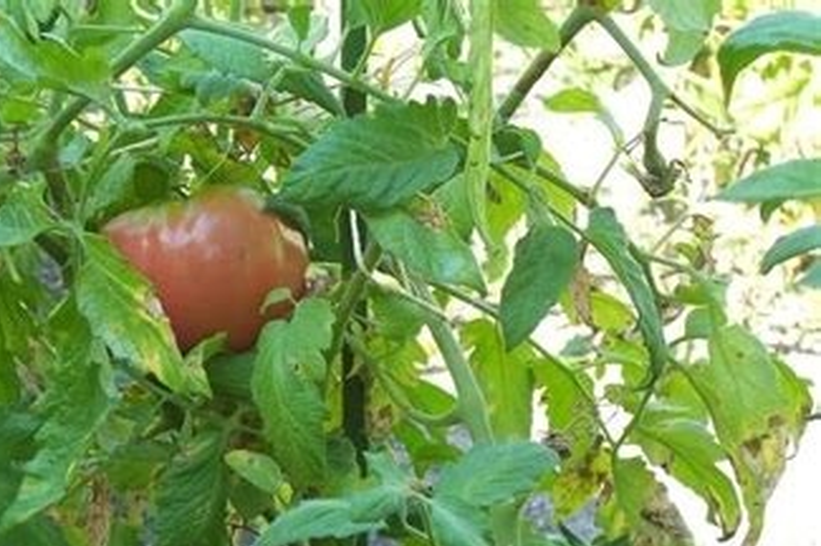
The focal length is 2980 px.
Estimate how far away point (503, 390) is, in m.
1.532
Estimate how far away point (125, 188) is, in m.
1.413
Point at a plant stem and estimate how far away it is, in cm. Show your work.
Pixel: (294, 56)
Endpoints: (193, 18), (397, 99)
Apparent span = √((397 − 193)² + (99 − 18)²) = 219 px
True span ≈ 9.6 cm
Depth = focal length × true span / apparent span = 2980 × 9.6 / 219 = 130.6 cm
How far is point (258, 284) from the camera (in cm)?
139.7
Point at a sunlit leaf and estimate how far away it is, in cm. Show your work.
Pixel: (294, 388)
Endpoints: (296, 481), (299, 304)
Apparent span = √((299 − 296)² + (481 − 304)²) = 177 px
True span ≈ 7.9 cm
Depth = focal length × true span / apparent span = 2980 × 7.9 / 177 = 133.0 cm
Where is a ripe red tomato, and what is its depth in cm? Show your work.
Pixel: (213, 264)
Endpoints: (107, 226), (301, 291)
Apparent span = √((301 − 107)² + (291 − 226)²) = 205 px
True span ≈ 9.6 cm
Depth = focal length × true span / apparent span = 2980 × 9.6 / 205 = 139.6 cm
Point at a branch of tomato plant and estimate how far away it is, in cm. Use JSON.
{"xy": [483, 436], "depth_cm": 140.1}
